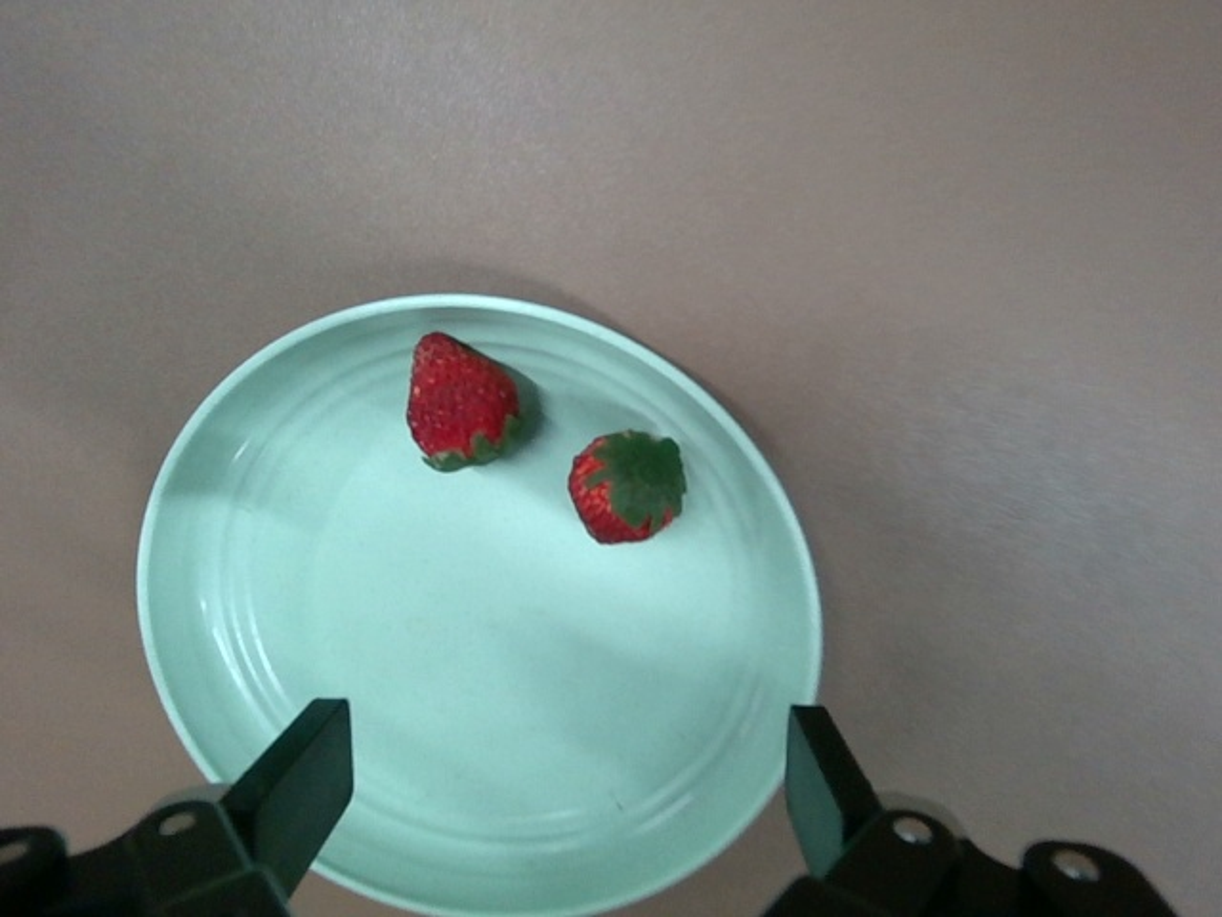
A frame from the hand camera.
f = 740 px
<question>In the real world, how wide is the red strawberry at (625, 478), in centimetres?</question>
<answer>3.1 centimetres, roughly.</answer>
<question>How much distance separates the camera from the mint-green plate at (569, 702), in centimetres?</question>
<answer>Roughly 23.9 centimetres.</answer>
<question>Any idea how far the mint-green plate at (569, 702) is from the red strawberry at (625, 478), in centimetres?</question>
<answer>Roughly 8.6 centimetres in a straight line.</answer>
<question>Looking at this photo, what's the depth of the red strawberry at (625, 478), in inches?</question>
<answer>Roughly 7.7 inches.</answer>
